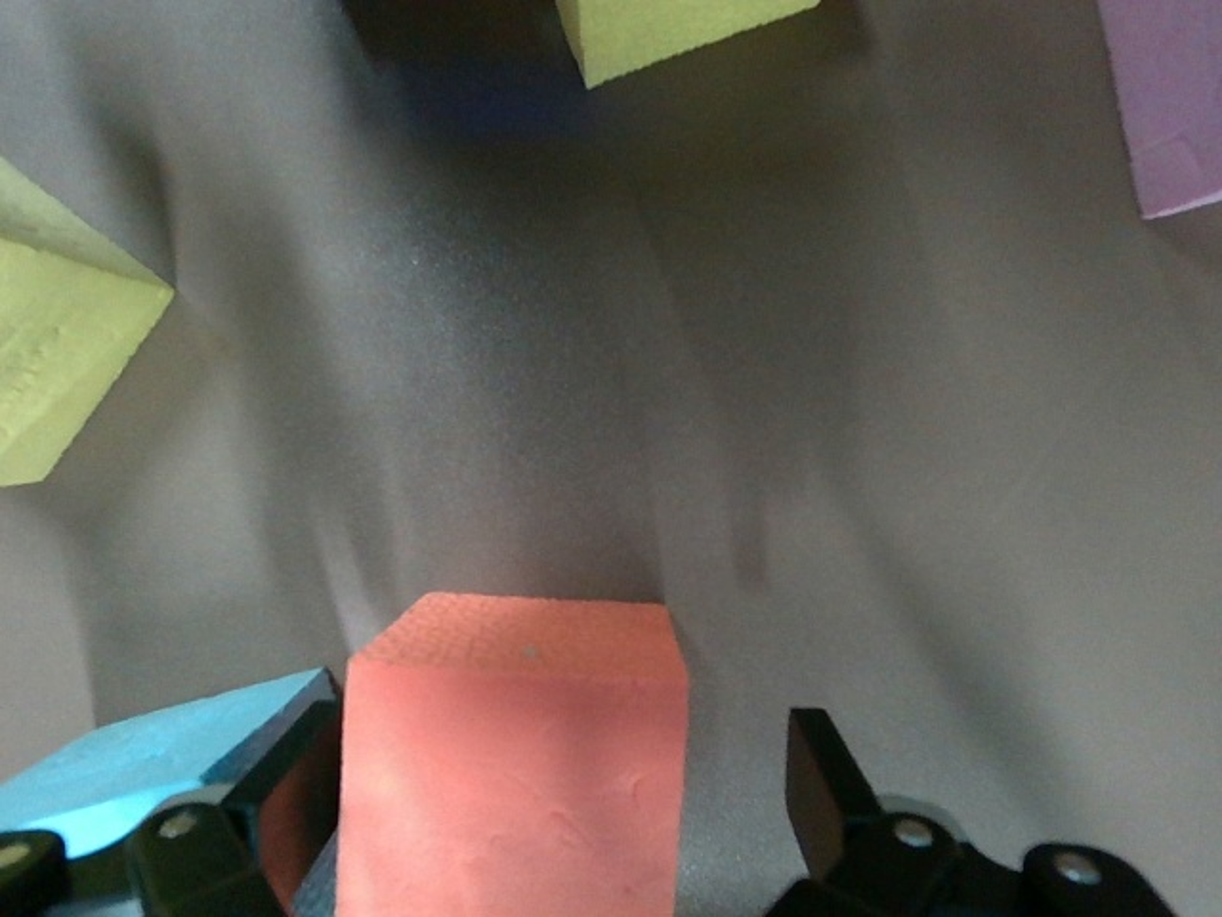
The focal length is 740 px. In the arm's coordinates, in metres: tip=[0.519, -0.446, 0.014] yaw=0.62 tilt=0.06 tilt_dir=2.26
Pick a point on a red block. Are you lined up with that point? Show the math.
Red block: at (516, 755)
Going straight down, the gripper lands at: (570, 746)
Offset right in the image ~ -0.007 m
Offset up in the image ~ 0.013 m
Image right, in the arm's axes = (cos(yaw), sin(yaw)) = (cos(0.62), sin(0.62)) = (0.814, 0.581)
Image up, in the arm's axes = (-sin(yaw), cos(yaw)) = (-0.581, 0.814)
Move = offset right * image right + offset up * image up = -0.007 * (0.814, 0.581) + 0.013 * (-0.581, 0.814) = (-0.013, 0.007) m
New position = tip + move = (0.519, -0.446) + (-0.013, 0.007) = (0.506, -0.439) m
Length of the move = sqrt((-0.013)**2 + 0.007**2) = 0.015 m
Lined up (within 0.02 m)? 0.015 < 0.02, so yes
